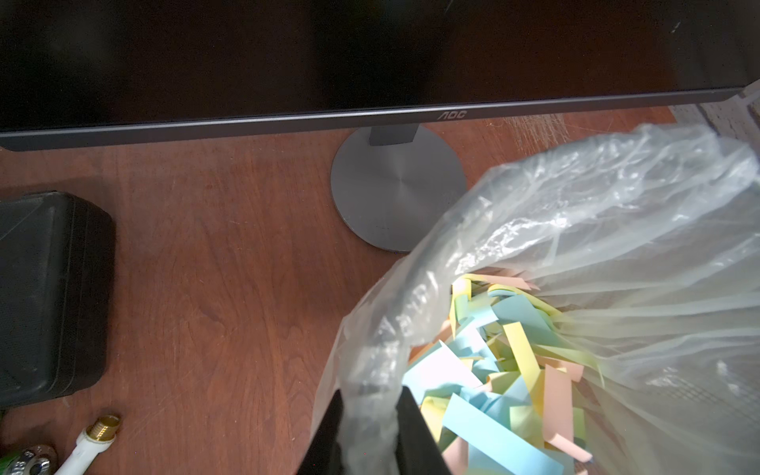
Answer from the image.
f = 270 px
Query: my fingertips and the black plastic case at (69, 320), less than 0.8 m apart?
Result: yep
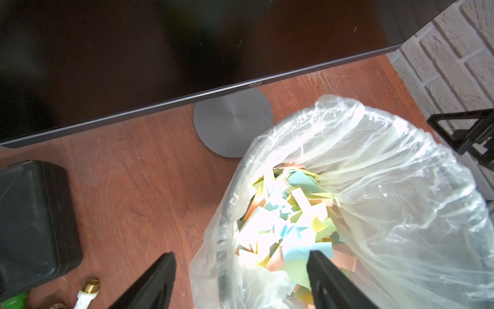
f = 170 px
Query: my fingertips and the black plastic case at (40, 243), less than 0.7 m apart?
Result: yep
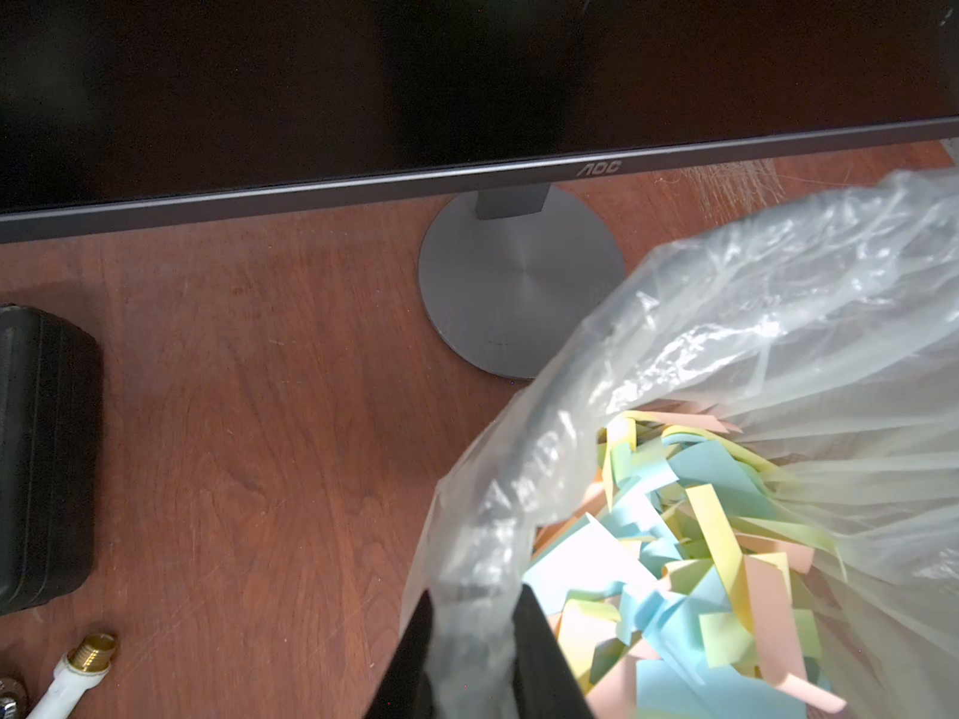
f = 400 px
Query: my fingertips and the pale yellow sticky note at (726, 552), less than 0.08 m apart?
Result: nope
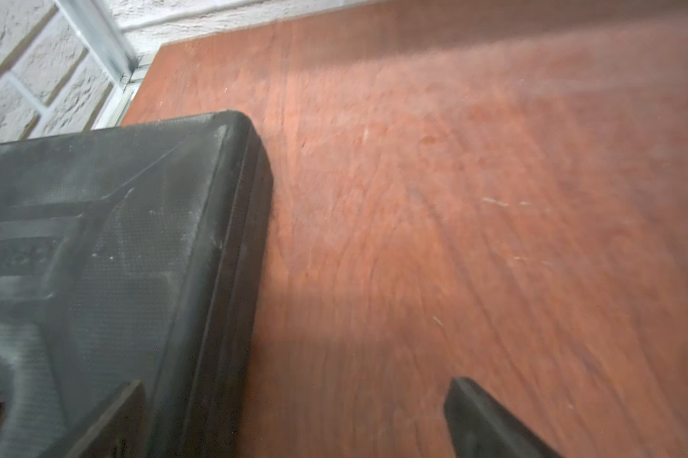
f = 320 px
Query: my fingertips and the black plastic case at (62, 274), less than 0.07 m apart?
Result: nope
